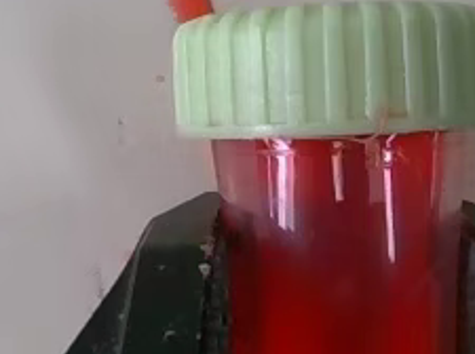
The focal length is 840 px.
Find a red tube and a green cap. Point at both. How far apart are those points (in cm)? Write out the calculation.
Red tube: pixel (340, 226), depth ≈ 8.7 cm
Green cap: pixel (317, 68), depth ≈ 8.5 cm
Offset across the image ≈ 1.7 cm
Depth offset = 8.7 - 8.5 = 0.2 cm
Total distance = √(offset across the image² + depth offset²) = √(1.7² + 0.2²) = 1.7 cm
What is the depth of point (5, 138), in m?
0.10
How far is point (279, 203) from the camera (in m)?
0.09
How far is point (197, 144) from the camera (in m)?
0.10
